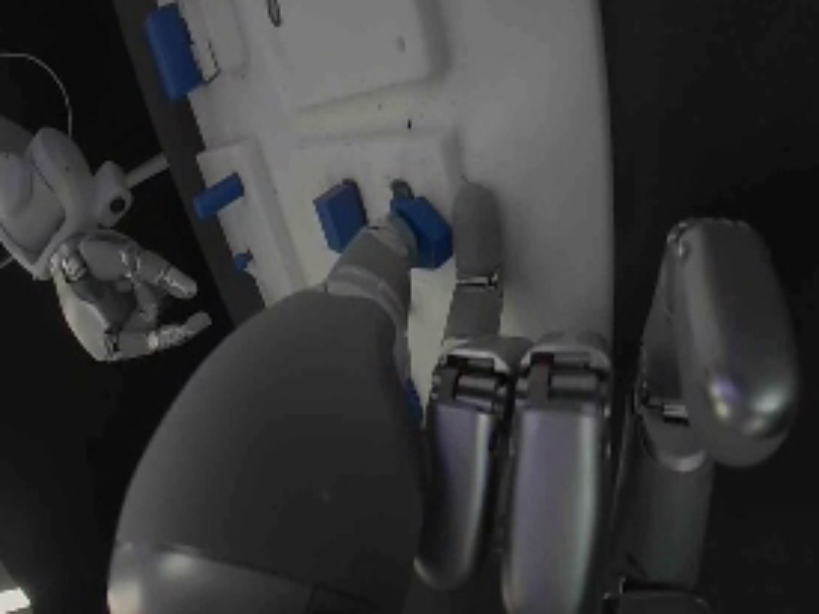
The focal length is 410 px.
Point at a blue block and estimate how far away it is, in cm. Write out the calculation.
Location: (168, 34)
Endpoints: (160, 10), (186, 92)
Size in pixels = √((186 − 160)² + (92 − 10)²) = 86 px
Actual size ≈ 5.9 cm
Distance = focal length × actual size ÷ size in pixels = 410 × 5.9 ÷ 86 = 28.1 cm
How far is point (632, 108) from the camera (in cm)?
8.9
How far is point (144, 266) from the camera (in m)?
0.343
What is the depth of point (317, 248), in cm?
26.6
